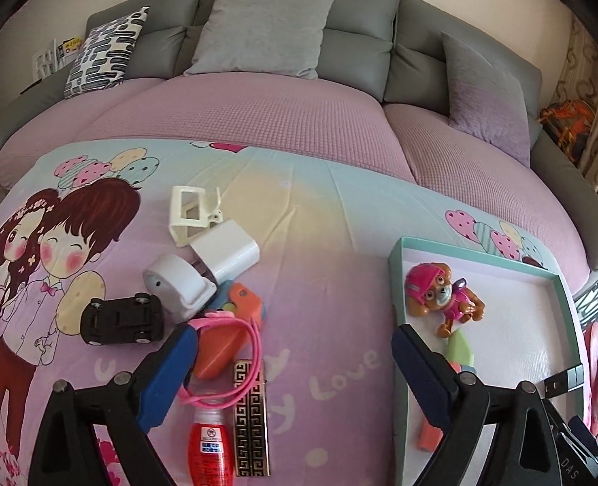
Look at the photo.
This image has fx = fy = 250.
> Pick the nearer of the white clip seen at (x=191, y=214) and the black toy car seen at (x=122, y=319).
The black toy car.
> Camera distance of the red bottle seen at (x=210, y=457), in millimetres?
97 millimetres.
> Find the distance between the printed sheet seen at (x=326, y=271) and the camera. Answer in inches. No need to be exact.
8 inches.
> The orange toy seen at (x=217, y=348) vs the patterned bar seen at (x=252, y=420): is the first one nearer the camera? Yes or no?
No.
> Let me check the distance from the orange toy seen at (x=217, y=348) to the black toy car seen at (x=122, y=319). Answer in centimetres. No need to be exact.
7 centimetres.
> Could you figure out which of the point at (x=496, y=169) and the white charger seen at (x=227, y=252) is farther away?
The point at (x=496, y=169).
